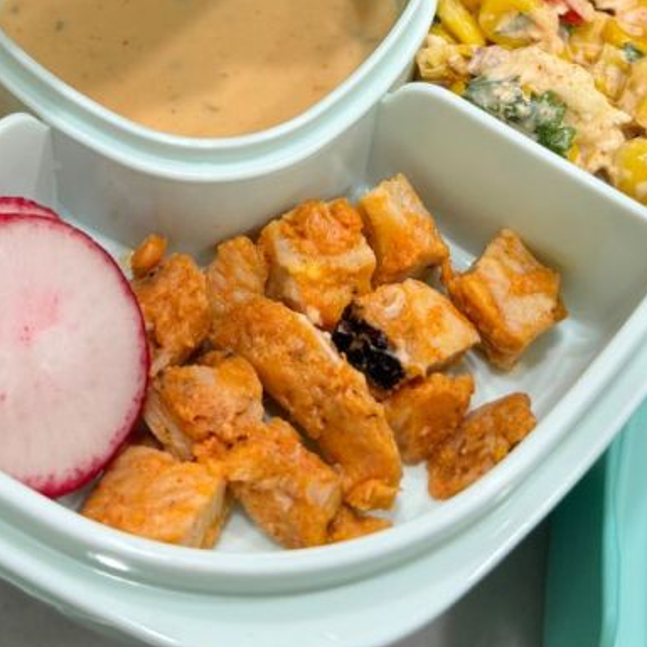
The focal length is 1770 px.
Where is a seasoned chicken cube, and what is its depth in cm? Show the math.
Position in the image: (319, 396)
Opposite edges: (246, 304), (395, 499)
Apparent size = √((395 − 246)² + (499 − 304)²) = 245 px
Actual size ≈ 3.3 cm
Depth = focal length × actual size ÷ apparent size = 1770 × 3.3 ÷ 245 = 23.8 cm
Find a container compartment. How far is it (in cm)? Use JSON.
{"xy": [208, 214], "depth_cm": 25.5}
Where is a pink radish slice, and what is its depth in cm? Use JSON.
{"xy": [27, 351], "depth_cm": 23.2}
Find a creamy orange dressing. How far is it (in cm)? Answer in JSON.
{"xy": [199, 9], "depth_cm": 27.5}
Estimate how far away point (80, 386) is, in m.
0.233
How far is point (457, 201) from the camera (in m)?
0.267
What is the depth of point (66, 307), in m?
0.236
